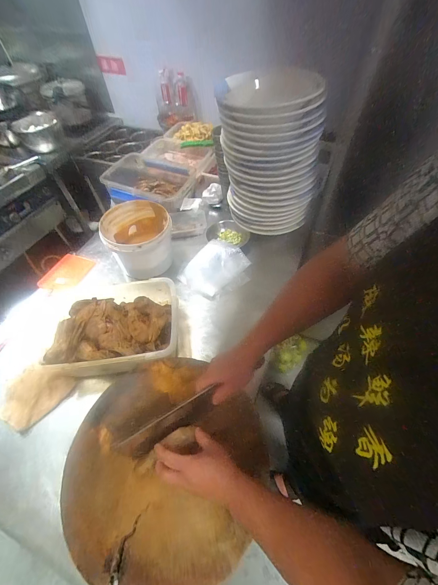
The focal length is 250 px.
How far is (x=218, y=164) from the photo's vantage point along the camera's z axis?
37.02 inches

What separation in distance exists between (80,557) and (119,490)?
9.6cm

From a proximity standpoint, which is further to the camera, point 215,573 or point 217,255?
point 217,255

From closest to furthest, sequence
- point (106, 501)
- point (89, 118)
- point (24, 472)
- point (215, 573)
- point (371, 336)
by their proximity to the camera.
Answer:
point (371, 336) → point (215, 573) → point (106, 501) → point (24, 472) → point (89, 118)

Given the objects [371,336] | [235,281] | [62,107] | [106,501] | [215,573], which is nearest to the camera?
[371,336]

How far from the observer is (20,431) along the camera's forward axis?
0.58 metres

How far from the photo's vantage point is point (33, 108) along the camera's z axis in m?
1.57

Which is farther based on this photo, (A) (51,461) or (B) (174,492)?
(A) (51,461)

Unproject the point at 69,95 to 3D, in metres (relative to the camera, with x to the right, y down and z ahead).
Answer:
(-0.943, -1.240, 1.597)

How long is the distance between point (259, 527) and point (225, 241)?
0.80 meters

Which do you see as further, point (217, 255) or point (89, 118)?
point (89, 118)

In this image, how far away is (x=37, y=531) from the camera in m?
0.51

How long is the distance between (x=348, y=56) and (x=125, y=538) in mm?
1100

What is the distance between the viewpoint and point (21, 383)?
640 mm

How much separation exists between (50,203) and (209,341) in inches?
54.00

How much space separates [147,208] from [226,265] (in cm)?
33.9

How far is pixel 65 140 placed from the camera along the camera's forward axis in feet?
5.17

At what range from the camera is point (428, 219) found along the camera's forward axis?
0.25 meters

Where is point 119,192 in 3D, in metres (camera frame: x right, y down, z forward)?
(-0.405, -0.405, 1.033)

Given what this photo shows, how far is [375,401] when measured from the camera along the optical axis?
0.25 metres

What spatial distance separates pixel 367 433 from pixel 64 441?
63.5 cm

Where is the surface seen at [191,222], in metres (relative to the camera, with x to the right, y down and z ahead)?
(-0.109, -0.284, 1.024)

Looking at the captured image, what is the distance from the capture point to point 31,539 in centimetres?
50.8
